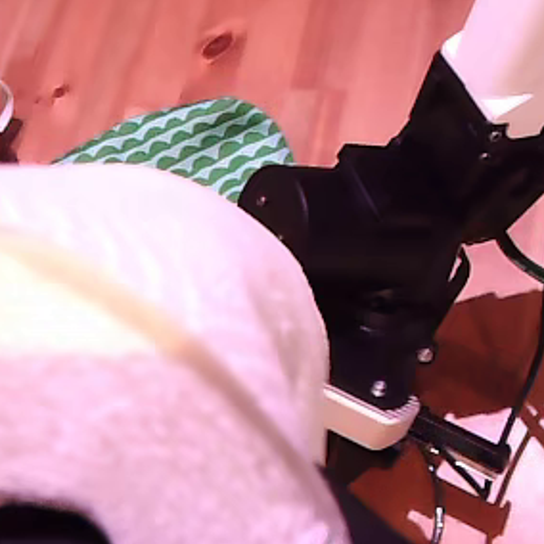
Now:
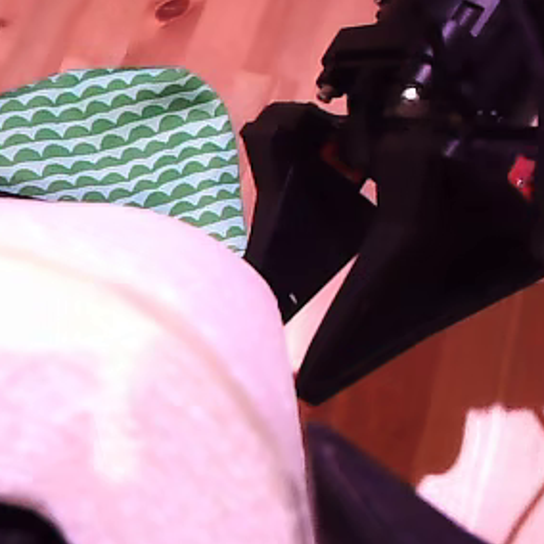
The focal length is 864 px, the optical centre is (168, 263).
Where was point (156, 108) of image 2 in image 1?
[212, 137]
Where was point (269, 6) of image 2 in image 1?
[307, 26]
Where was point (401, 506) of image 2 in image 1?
on the gripper
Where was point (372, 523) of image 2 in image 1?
on the gripper
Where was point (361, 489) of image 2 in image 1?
on the gripper
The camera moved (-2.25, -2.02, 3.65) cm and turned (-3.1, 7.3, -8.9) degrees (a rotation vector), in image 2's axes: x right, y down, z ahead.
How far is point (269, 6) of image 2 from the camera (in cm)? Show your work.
Same point in image 1: (307, 26)
Lens distortion: small
With the camera's turn undone = (307, 26) rotated by (3.1, -7.3, 8.9) degrees = (236, -5)
Parallax in x = 236 - 269 = -33 px
Pixels from centre = 236 - 168 = 68 px
Depth = (focal length * move right - pixels from centre * move ahead) / parallax = (864 * (-2.25) - 68 * 3.65) / (-33) = (-1944 - 248.2) / (-33) = -2192.2 / (-33) = 66.4 cm
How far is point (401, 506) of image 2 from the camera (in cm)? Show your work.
Same point in image 1: it moves with the camera, so can't triangulate
Depth by eye: about 10.2 cm
